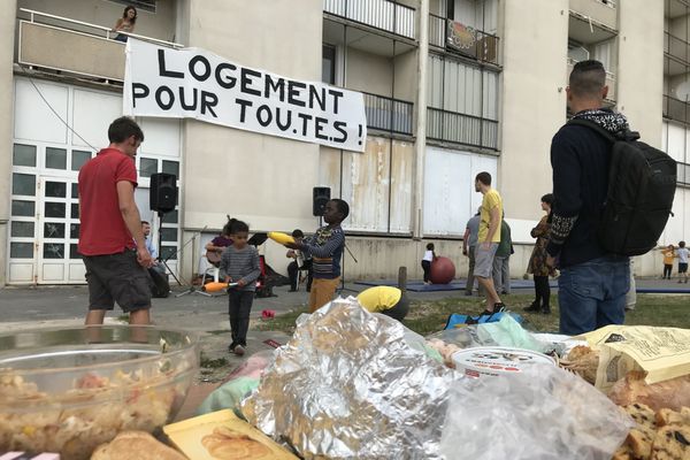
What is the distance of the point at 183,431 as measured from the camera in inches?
47.1

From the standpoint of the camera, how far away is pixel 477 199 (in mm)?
17094

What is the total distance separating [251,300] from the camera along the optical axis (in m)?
5.18

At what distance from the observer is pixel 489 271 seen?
260 inches

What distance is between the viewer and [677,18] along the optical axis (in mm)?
25891

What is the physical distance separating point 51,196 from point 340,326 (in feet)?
36.8

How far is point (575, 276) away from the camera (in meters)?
2.55

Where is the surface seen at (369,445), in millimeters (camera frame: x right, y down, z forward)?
(54, 469, 1120)

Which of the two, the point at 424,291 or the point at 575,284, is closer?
the point at 575,284

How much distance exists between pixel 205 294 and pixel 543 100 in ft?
46.8

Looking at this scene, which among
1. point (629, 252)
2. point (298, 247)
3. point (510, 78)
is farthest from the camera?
point (510, 78)

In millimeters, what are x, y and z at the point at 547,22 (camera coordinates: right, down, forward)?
(7334, -7500, 18609)

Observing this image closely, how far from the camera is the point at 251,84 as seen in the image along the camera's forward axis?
40.9 feet

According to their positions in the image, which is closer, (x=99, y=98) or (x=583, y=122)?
(x=583, y=122)

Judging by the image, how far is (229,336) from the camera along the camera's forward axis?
20.2 ft

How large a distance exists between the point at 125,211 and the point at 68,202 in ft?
28.3

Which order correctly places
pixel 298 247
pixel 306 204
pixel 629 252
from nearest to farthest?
pixel 629 252 < pixel 298 247 < pixel 306 204

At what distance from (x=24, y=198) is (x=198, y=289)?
12.9ft

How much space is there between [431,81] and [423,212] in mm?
4159

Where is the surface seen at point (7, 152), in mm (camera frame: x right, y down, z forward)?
(-6594, -1517, 10062)

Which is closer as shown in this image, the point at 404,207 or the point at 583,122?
the point at 583,122

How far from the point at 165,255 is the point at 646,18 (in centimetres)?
2241

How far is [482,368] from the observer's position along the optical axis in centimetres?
138
